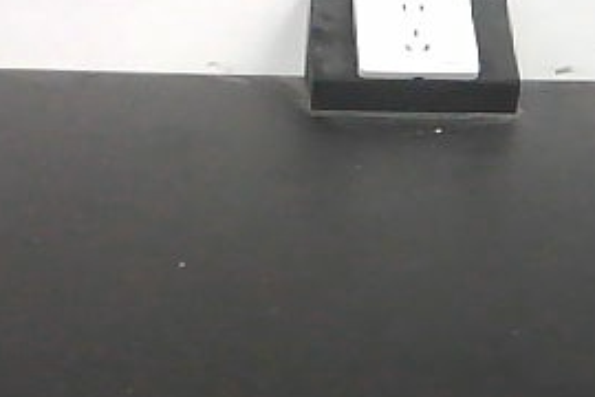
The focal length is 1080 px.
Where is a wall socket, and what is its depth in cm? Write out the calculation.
Location: (415, 31)
Edge pixels: (355, 30), (474, 30)
Size in the image = 474 - 355 = 119 px
Real size ~ 8.6 cm
Depth = focal length * real size / size in the image = 1080 * 8.6 / 119 = 78.1 cm
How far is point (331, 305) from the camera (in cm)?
50.2
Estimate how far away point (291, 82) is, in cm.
83.0
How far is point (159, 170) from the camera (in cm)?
65.3
